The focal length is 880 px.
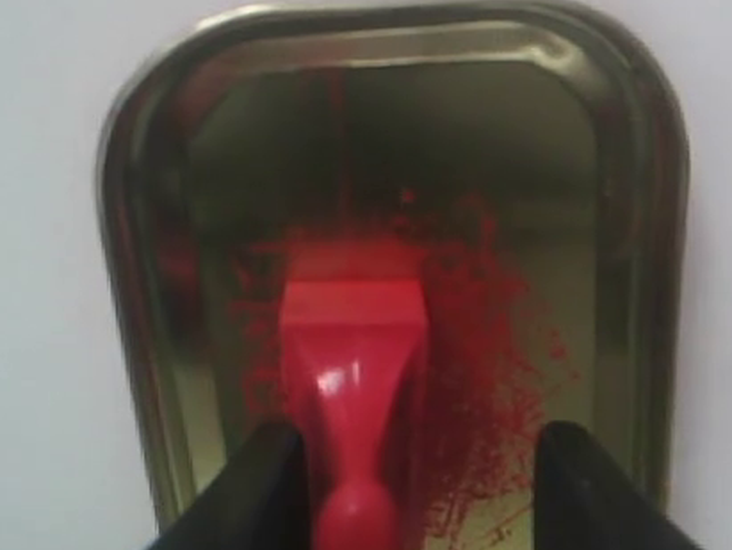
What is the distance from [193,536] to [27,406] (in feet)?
0.233

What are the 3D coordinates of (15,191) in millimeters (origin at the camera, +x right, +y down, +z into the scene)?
(-54, -13, 139)

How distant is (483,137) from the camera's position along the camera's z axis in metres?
0.128

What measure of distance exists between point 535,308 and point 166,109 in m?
0.063

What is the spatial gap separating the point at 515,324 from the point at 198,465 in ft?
0.186

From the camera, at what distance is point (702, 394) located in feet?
0.509

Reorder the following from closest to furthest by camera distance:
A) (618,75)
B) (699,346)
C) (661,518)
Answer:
(661,518)
(618,75)
(699,346)

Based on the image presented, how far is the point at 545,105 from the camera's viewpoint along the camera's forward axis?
0.418 feet

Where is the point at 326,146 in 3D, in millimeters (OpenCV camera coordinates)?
(-6, -19, 128)

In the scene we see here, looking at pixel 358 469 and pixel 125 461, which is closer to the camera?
pixel 358 469

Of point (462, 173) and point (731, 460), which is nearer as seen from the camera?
point (462, 173)

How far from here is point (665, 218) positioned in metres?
0.134

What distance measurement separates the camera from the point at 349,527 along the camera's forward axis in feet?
0.337

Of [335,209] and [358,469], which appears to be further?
[335,209]

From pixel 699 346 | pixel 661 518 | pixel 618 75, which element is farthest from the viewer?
pixel 699 346

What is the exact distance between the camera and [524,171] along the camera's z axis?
0.130 metres

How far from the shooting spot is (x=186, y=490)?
0.482 feet

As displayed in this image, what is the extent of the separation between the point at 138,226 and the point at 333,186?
3.0 centimetres

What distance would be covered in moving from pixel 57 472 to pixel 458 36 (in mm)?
99

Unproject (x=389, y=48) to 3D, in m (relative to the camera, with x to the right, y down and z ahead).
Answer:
(0.003, -0.032, 0.126)

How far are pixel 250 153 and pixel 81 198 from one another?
0.099ft

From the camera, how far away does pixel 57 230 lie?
14.2 centimetres

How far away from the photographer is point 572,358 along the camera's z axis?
14.1 centimetres
